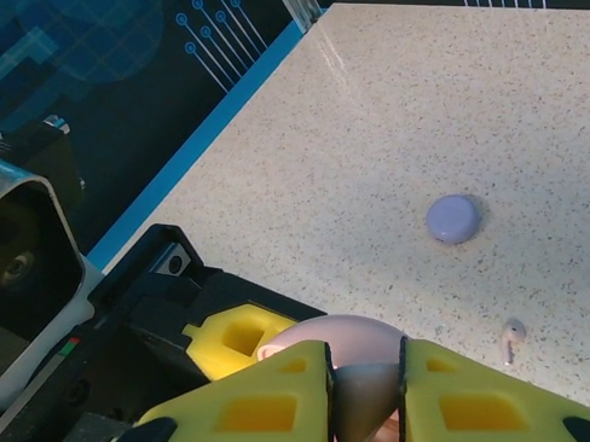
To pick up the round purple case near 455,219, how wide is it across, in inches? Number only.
2.0
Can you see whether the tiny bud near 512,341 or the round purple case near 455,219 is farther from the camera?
round purple case
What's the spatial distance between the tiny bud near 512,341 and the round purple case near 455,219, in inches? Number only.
4.7
